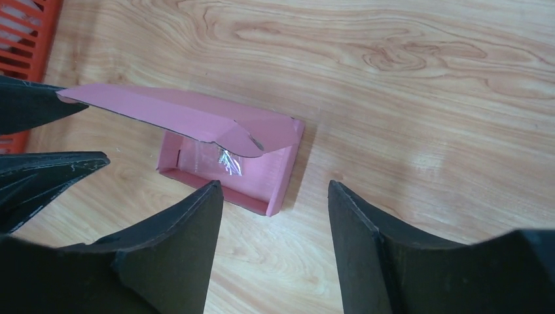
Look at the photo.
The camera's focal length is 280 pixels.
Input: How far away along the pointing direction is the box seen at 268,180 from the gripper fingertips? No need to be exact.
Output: 0.06 m
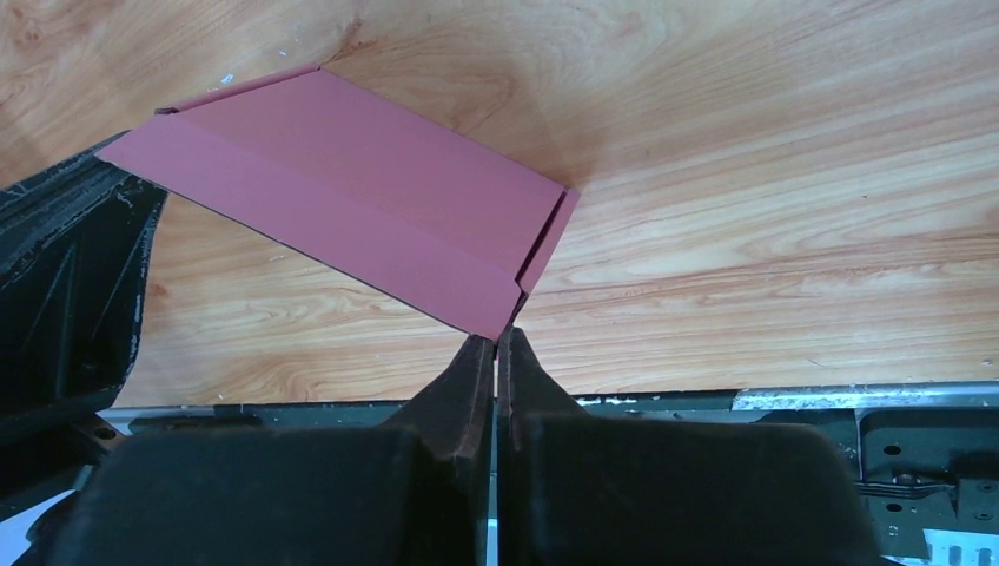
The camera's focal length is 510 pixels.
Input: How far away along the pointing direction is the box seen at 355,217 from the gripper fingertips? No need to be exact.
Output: 0.03 m
